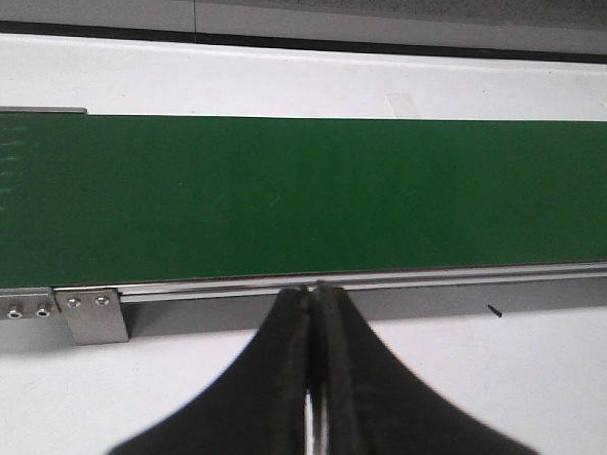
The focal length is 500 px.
distance camera to the surface at [114, 373] = 33.7 cm.
the surface at [175, 273] depth (from camera) = 31.0 cm.
nearer to lens (the surface at [359, 48] / the surface at [376, 173]) = The surface at [376, 173].
